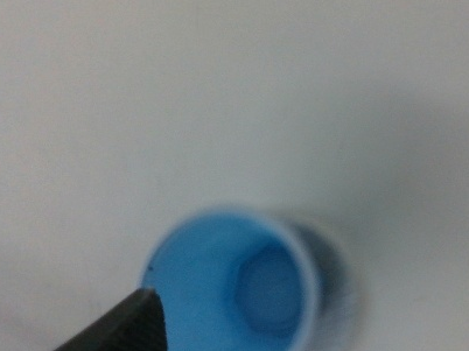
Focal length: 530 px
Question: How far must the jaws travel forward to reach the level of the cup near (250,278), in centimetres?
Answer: about 13.6 cm

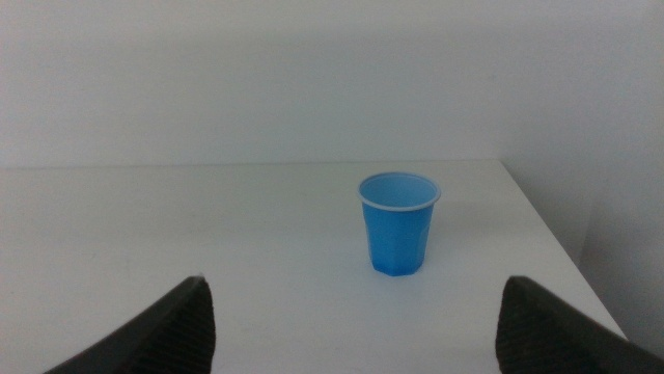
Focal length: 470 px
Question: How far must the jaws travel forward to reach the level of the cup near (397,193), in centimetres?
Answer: about 30.6 cm

